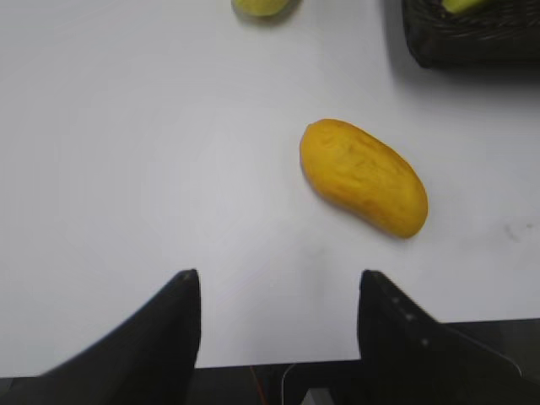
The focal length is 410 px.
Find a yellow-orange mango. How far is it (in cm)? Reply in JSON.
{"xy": [364, 178], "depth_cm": 33.0}
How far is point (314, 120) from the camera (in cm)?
39.5
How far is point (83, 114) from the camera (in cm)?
40.0
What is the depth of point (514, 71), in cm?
40.0
